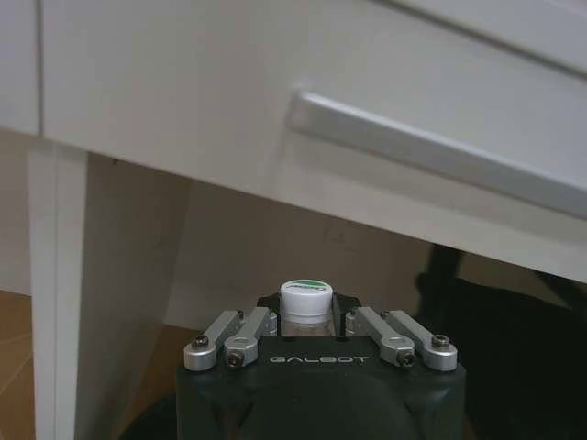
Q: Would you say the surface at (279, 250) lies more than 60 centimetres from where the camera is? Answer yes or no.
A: yes
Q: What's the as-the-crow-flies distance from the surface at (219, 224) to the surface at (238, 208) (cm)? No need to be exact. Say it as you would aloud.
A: five centimetres
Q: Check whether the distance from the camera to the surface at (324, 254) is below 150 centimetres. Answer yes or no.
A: yes
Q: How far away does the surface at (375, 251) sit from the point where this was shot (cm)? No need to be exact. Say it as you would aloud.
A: seventy-eight centimetres
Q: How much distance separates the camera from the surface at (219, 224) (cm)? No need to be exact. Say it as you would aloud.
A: seventy-four centimetres
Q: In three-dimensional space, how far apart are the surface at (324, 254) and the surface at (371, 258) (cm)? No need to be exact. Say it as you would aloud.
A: ten centimetres
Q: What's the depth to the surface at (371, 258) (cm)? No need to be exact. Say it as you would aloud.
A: seventy-nine centimetres
